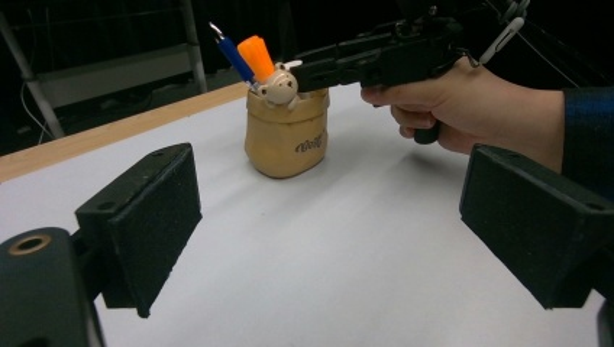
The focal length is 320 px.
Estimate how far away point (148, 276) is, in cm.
7.2
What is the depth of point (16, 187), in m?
0.292
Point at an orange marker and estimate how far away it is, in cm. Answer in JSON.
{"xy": [252, 46], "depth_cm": 27.4}
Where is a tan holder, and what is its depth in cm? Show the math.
Pixel: (287, 133)
Edges: (246, 133), (326, 133)
Span in pixels = 326 - 246 = 80 px
Physical span ≈ 7.7 cm
Distance = focal length * physical span / span in pixels = 320 * 7.7 / 80 = 30.8 cm
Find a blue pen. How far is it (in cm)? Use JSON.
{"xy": [226, 46], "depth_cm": 26.3}
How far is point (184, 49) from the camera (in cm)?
171.9
